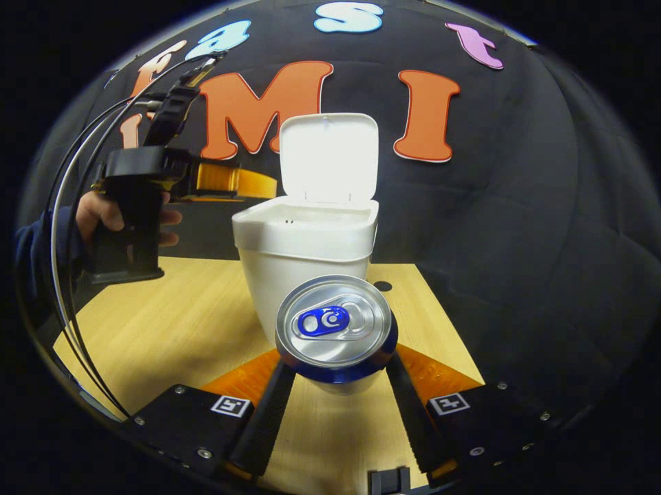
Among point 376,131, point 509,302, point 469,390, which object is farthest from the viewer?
point 509,302

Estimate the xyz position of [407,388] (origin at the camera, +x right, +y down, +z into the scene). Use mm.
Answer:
(37, 79, 83)

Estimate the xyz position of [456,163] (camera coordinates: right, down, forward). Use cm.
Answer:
(31.8, -24.6, 46.3)

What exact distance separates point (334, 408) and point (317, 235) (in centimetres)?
28.2

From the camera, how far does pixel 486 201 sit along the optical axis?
509mm

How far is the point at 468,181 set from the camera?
48.6cm

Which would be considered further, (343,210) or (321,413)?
(343,210)

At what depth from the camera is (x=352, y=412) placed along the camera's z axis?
23.3 cm

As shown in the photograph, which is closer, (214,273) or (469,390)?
(469,390)

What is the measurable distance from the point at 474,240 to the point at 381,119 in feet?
1.577

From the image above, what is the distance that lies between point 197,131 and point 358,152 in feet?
1.409

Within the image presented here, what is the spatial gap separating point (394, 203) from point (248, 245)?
40.4 centimetres

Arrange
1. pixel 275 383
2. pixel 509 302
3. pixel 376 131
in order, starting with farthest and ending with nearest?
pixel 509 302, pixel 376 131, pixel 275 383

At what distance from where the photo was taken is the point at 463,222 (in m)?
0.557

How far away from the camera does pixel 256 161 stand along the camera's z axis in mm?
485

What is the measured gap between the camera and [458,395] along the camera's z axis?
0.199 ft

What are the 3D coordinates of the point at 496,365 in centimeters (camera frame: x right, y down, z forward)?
(59.2, 47.6, 51.3)

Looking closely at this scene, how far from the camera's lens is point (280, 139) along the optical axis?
1.223 feet

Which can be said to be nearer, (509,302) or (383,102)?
(383,102)

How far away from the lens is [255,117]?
41.0 cm

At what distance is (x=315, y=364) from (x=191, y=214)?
66.9cm

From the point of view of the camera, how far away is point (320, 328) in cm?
10.1

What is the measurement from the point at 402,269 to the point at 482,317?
36.1 cm
